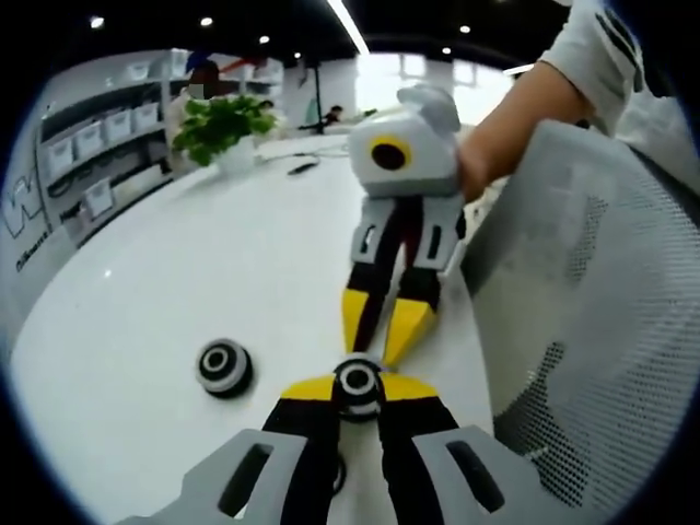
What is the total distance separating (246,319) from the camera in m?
0.184

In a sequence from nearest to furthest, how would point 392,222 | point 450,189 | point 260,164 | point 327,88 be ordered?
point 450,189, point 392,222, point 260,164, point 327,88

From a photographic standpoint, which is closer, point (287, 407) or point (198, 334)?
point (287, 407)

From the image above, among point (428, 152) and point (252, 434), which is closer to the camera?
point (252, 434)

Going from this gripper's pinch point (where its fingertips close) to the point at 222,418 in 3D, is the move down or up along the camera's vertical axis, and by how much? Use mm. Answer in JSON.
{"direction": "down", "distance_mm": 40}

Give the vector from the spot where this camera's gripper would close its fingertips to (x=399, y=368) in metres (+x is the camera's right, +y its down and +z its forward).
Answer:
(0.027, 0.009, 0.032)

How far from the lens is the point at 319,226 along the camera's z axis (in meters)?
0.312

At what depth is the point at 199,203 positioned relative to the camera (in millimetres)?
471

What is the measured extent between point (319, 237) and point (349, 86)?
196.68 inches

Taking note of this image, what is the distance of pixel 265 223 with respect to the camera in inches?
13.08

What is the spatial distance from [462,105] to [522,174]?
16.751 feet

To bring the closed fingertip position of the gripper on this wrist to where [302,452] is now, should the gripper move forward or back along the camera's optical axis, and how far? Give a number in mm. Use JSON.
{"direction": "back", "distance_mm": 67}

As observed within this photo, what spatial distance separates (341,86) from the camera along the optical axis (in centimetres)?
369.7

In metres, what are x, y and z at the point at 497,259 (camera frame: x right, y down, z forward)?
(0.148, -0.010, 0.213)

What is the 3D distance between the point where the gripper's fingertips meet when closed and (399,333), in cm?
3.7

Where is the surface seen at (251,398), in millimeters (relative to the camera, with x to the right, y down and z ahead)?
(-70, 87, 128)

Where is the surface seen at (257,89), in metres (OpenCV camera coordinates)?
(-1.610, -2.957, 2.739)

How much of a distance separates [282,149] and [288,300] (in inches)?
44.38

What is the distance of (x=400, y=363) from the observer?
15.0 centimetres

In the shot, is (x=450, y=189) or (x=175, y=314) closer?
(x=450, y=189)

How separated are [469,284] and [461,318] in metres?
0.086

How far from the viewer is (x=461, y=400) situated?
12.2 cm

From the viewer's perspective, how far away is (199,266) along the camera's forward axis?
0.830 feet

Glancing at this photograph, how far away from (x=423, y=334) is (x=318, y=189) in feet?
1.196

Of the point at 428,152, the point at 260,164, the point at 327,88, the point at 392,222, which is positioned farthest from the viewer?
the point at 327,88

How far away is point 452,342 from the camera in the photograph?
0.160 m

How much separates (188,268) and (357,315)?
24.2 cm
